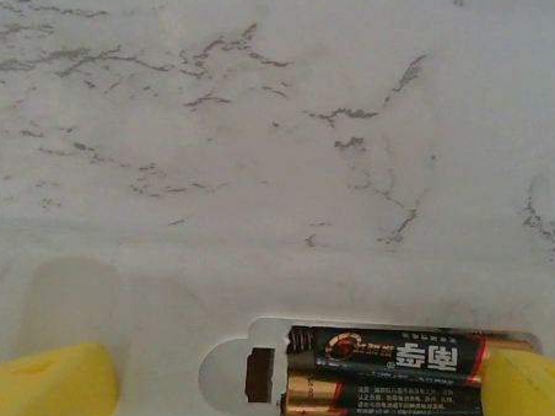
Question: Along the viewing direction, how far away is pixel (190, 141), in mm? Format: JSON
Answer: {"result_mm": 109}

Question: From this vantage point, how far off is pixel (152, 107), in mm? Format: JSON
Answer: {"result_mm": 108}

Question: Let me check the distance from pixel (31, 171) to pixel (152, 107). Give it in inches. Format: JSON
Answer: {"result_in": 1.2}

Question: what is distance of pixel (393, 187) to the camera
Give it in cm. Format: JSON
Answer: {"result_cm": 11.4}

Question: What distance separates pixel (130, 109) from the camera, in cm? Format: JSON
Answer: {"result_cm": 10.8}

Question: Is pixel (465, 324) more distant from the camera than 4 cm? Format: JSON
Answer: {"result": true}

